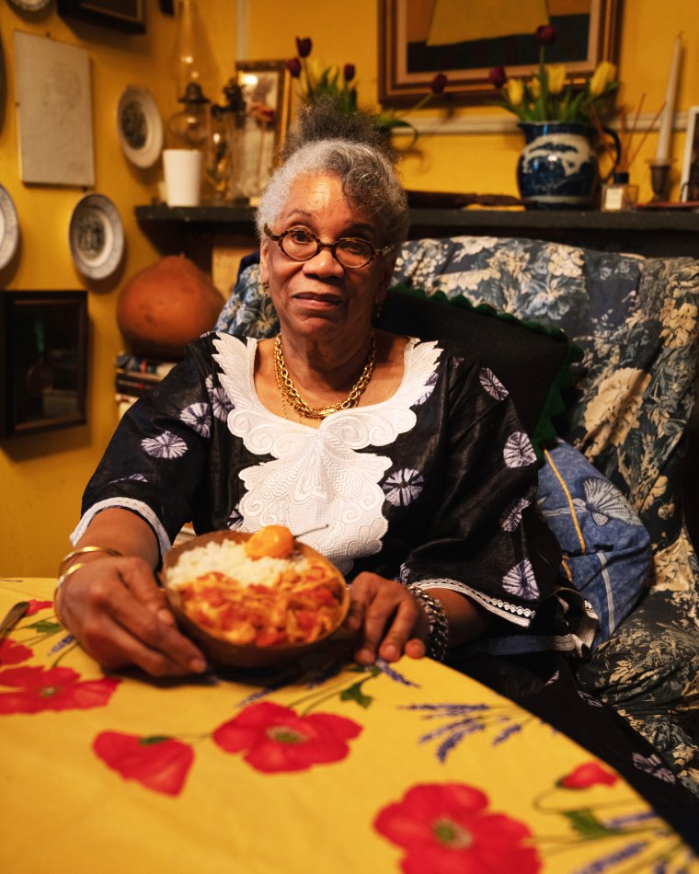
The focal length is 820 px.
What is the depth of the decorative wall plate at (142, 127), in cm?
308.6
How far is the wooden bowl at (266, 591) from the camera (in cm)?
85.1
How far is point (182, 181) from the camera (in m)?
3.043
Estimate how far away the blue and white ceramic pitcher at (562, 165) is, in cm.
241.8
